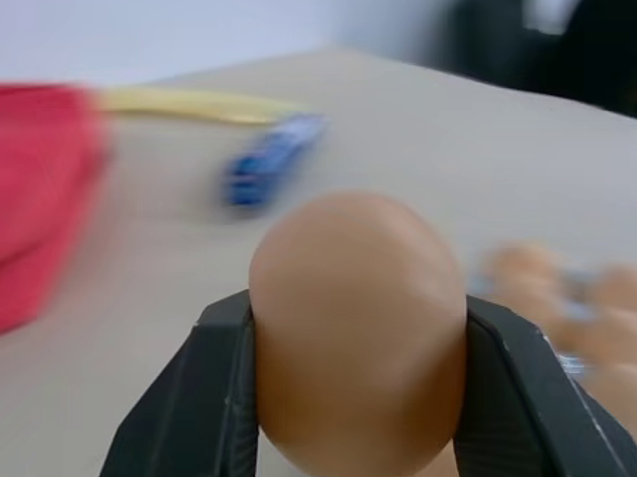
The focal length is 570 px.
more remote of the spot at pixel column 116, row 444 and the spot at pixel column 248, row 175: the spot at pixel column 248, row 175
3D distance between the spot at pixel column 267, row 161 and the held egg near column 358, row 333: 0.295 meters
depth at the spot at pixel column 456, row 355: 0.084 meters
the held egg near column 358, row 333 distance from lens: 0.080 meters
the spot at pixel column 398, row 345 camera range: 0.079 meters
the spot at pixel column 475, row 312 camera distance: 0.086 meters
